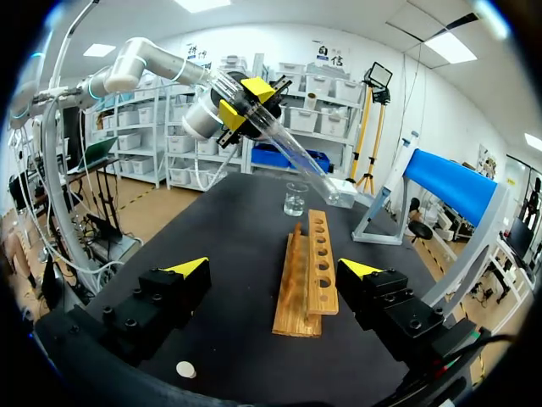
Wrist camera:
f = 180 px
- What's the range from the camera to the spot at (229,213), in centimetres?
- Looks like 49.2 cm.
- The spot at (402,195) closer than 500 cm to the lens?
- yes
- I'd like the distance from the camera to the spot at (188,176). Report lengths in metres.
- Looks like 2.167 m.
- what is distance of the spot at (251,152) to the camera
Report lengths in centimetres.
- 189.9 cm, roughly.
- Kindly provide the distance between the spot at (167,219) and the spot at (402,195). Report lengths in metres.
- roughly 3.263 m
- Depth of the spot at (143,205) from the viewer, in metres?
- Around 1.796 m.
